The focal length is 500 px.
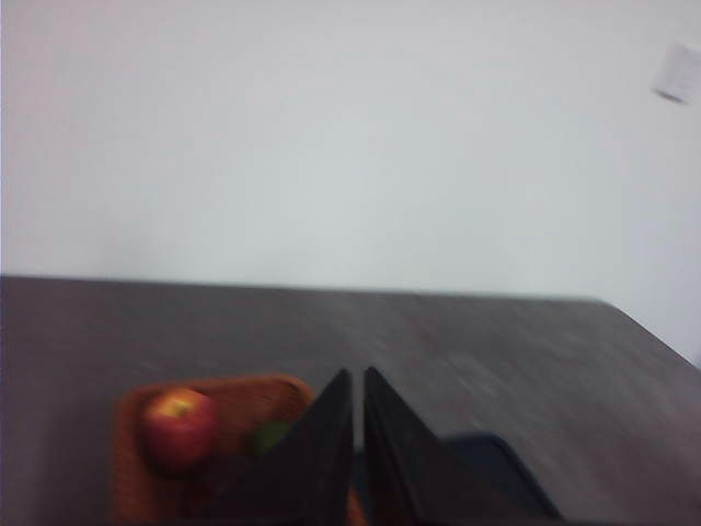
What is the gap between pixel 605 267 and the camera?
45.83 inches

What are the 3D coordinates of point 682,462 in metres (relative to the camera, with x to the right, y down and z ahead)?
(0.476, 0.293, 0.732)

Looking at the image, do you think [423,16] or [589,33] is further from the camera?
[589,33]

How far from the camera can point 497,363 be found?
837 mm

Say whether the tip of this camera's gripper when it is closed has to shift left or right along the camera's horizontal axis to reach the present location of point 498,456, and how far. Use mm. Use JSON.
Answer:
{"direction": "right", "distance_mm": 177}

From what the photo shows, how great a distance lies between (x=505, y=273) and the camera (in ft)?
3.46

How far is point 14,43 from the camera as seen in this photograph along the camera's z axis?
56.4 centimetres

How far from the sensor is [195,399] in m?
0.47

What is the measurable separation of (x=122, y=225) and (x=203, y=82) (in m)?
0.23

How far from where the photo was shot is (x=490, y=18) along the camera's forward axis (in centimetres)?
75.6

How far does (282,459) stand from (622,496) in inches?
27.80

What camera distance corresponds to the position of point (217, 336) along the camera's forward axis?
0.69 meters

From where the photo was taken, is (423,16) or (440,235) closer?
(423,16)

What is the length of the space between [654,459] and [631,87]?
25.23 inches

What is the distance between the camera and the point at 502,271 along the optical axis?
104.7 cm

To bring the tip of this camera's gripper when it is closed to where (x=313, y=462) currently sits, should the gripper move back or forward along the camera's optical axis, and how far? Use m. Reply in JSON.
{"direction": "back", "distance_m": 0.042}

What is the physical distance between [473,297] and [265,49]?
2.061 feet

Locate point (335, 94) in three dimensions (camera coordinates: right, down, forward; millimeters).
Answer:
(-34, -248, 730)

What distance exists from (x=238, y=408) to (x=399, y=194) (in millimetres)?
467

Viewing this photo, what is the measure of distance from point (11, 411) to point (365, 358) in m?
0.43

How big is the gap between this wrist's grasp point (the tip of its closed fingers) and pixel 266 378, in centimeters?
45.1

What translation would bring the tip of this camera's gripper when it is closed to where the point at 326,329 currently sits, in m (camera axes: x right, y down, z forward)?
(-0.052, 0.074, 0.662)

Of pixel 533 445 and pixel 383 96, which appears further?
pixel 383 96

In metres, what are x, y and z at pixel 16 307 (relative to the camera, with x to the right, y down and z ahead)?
(-0.434, 0.055, 0.634)

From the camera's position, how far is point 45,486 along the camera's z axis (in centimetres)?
44.4

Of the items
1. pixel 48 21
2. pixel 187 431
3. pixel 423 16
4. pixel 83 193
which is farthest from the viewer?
pixel 423 16

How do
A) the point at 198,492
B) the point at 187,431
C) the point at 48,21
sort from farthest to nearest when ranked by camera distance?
the point at 48,21, the point at 187,431, the point at 198,492
